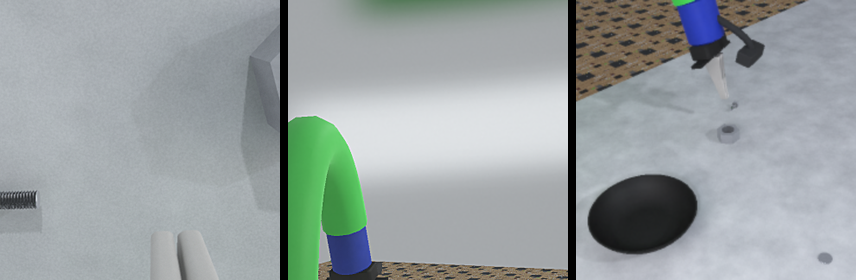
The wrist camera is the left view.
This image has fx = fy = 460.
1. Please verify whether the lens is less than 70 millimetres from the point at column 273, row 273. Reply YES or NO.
NO.
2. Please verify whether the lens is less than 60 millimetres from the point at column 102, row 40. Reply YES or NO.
NO.
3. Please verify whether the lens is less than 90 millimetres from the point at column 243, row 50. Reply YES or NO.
NO.
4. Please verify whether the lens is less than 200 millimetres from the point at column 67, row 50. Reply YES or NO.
YES.
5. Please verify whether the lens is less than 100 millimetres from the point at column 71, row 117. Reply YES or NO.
NO.
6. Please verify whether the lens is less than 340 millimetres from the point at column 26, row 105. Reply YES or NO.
YES.
